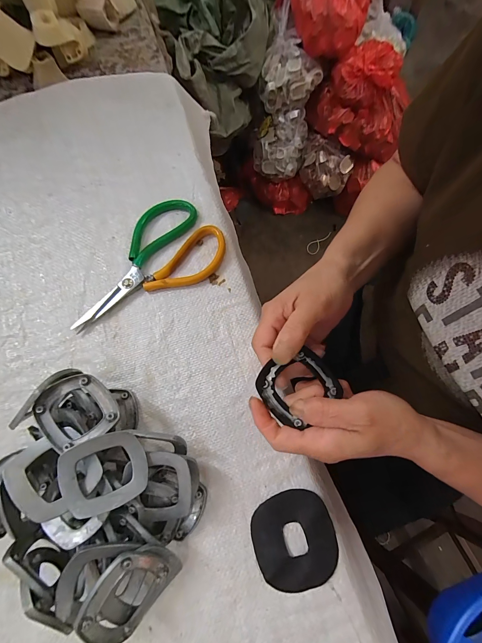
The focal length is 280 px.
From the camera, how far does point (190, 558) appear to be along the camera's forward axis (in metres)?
0.242

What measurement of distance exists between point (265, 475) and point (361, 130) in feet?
3.854

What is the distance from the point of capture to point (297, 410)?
20.2cm

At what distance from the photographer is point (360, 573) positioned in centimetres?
23.1

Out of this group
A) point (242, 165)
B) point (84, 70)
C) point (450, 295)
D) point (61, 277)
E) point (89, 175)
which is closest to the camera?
point (450, 295)

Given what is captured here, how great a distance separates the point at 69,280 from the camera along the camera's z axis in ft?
1.156

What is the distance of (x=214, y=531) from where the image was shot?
0.810ft

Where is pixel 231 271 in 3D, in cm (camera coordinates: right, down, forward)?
(-0.8, -5.4, 34.1)

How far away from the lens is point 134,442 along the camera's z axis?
0.775ft

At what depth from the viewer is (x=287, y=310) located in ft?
0.757

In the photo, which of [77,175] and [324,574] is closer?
[324,574]

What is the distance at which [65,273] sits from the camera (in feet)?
1.170

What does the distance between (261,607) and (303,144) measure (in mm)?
1258

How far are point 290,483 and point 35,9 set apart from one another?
0.638 m

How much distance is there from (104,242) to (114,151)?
0.414 ft

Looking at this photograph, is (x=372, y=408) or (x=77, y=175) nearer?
(x=372, y=408)

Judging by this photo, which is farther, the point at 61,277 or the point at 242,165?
the point at 242,165

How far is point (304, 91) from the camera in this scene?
3.269ft

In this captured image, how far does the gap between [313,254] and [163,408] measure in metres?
1.012

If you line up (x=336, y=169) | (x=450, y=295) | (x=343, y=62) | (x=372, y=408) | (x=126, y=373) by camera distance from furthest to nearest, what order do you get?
(x=336, y=169)
(x=343, y=62)
(x=126, y=373)
(x=450, y=295)
(x=372, y=408)

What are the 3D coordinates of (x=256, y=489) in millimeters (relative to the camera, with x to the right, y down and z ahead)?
(16, 167, 254)

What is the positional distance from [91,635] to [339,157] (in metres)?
1.269

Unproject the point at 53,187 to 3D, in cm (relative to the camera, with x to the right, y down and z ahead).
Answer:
(-23.5, -16.4, 40.1)
